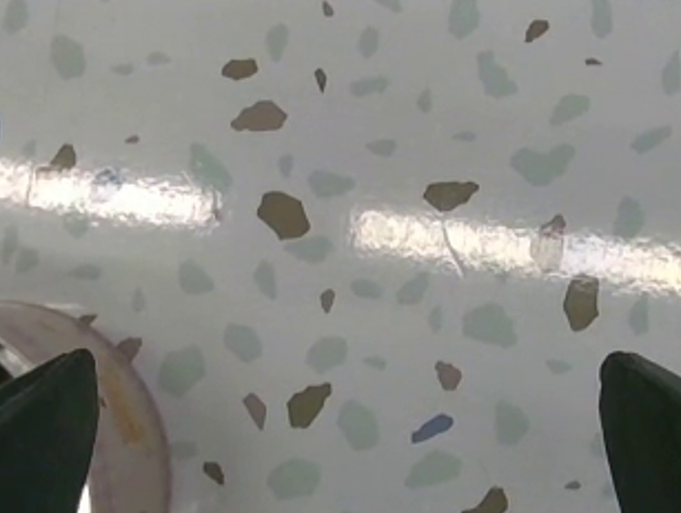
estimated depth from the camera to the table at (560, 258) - 310 mm
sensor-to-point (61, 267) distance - 338 mm
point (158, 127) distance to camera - 335 mm
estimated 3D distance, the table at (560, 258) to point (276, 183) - 107 mm
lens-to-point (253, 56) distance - 331 mm
